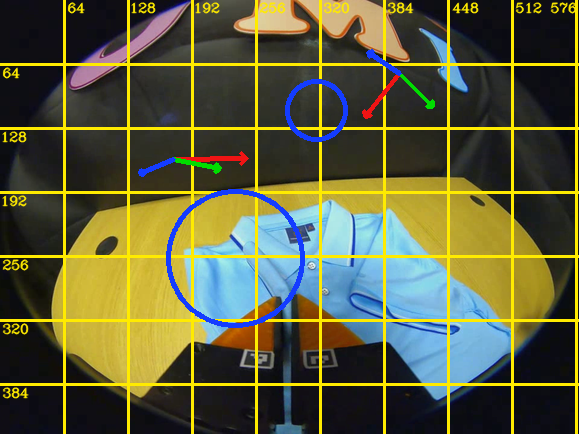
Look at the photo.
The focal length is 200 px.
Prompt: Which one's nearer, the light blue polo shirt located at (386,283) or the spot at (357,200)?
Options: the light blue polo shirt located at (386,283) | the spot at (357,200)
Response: the light blue polo shirt located at (386,283)

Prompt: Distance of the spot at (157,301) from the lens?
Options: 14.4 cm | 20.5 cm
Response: 14.4 cm

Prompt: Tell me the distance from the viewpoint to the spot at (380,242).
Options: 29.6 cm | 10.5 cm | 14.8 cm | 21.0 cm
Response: 21.0 cm

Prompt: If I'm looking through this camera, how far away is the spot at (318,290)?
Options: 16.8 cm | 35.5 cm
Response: 16.8 cm

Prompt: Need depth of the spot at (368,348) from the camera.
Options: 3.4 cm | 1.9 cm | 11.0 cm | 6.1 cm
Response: 6.1 cm

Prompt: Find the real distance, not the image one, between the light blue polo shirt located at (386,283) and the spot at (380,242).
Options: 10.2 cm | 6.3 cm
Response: 6.3 cm

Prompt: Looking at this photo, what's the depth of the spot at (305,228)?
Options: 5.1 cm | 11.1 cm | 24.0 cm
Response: 24.0 cm

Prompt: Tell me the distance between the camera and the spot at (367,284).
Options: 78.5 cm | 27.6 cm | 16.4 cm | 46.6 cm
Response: 16.4 cm

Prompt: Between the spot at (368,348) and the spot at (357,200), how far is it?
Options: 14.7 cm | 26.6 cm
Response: 26.6 cm

